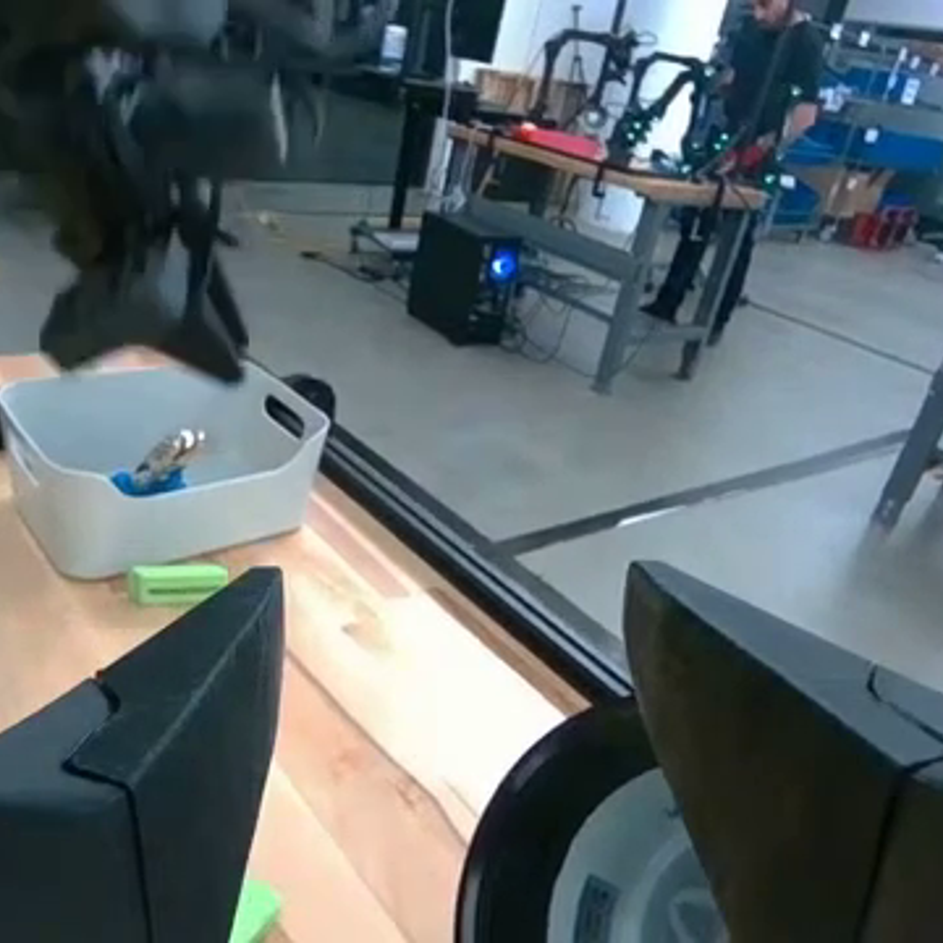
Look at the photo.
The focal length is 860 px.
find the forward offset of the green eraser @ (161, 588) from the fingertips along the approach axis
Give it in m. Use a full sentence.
Along where the gripper points, the separation between its tips and the green eraser @ (161, 588) is 0.357 m.
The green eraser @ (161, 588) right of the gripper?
Nope.
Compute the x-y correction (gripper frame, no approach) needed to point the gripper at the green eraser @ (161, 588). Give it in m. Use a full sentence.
The alignment correction needed for the green eraser @ (161, 588) in the gripper's frame is 0.149 m left and 0.194 m down.
